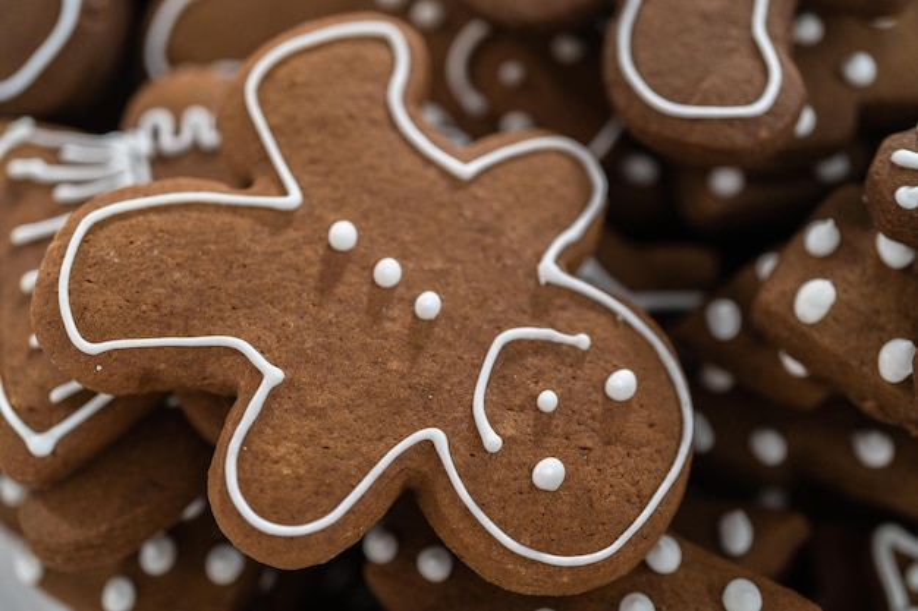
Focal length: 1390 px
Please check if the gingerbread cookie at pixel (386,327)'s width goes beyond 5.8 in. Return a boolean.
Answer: false
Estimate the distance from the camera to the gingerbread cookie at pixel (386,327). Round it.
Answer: about 8 in
